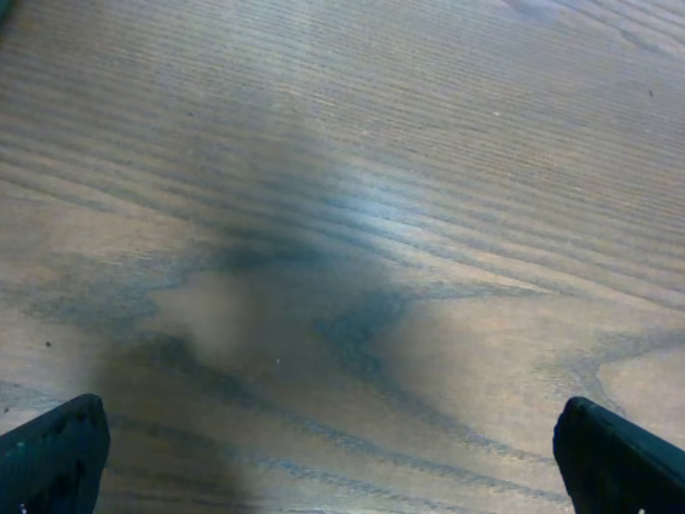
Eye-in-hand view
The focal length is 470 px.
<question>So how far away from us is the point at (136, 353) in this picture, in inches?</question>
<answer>6.6 in.</answer>
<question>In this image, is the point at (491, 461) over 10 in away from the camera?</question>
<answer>No.</answer>
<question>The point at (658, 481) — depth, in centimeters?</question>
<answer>6.7 cm.</answer>
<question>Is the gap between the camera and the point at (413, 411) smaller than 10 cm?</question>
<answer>No.</answer>
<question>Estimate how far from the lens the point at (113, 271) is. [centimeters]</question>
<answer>17.3 cm.</answer>
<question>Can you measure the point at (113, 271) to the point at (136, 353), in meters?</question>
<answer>0.032 m.</answer>
